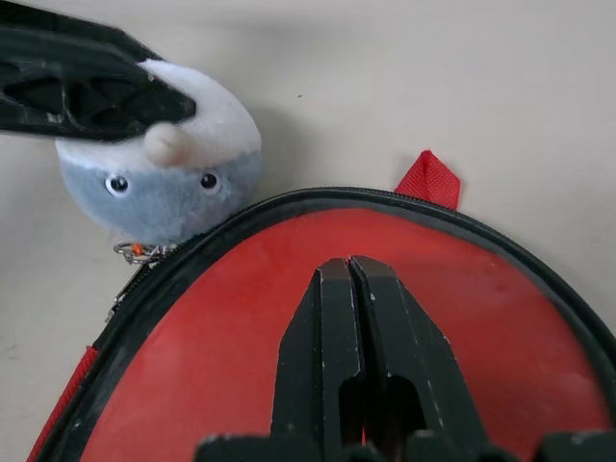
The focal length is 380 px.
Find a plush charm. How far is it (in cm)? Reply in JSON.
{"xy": [161, 187], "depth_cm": 12.6}
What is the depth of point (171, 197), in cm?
13.0
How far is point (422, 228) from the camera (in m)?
0.137
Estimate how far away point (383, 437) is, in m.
0.063
